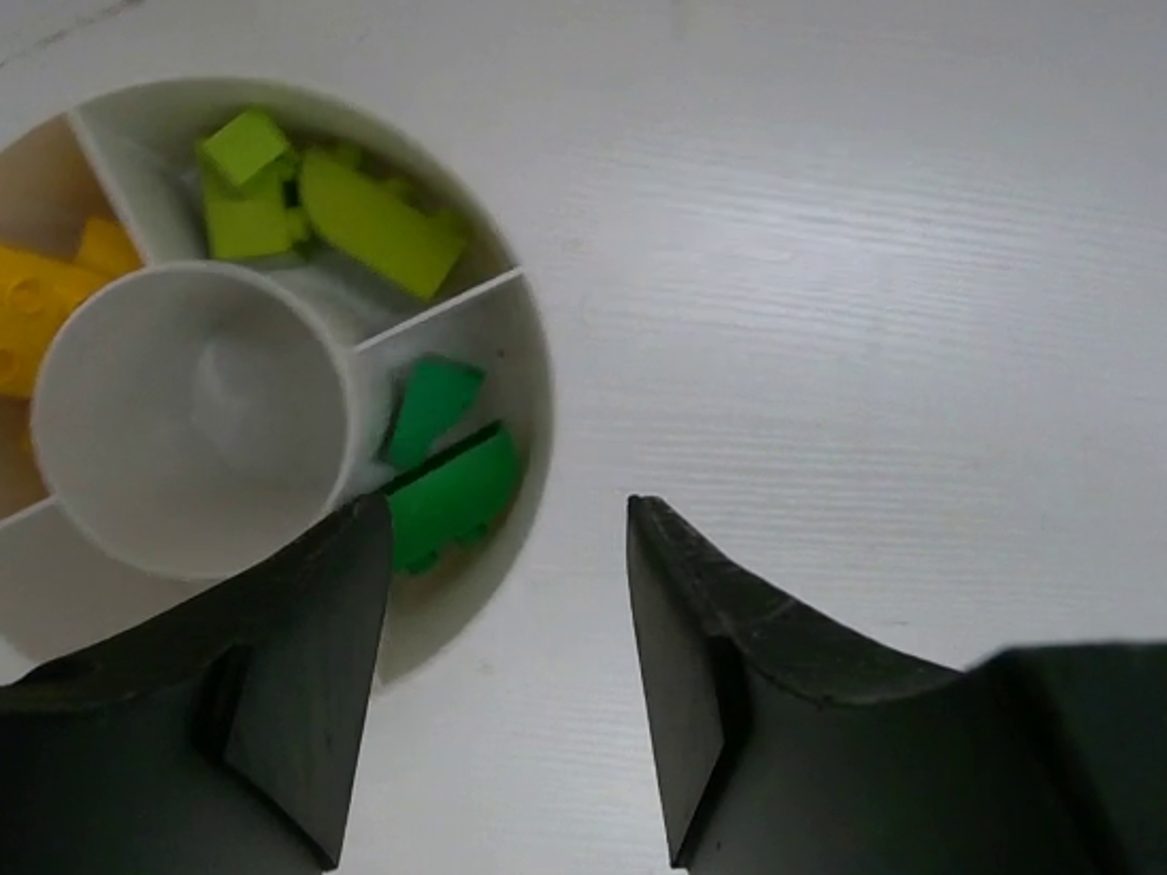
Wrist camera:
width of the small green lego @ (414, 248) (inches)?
0.8 inches
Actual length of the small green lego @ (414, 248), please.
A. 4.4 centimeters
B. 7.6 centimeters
A
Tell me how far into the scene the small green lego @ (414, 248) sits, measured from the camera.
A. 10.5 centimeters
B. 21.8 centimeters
B
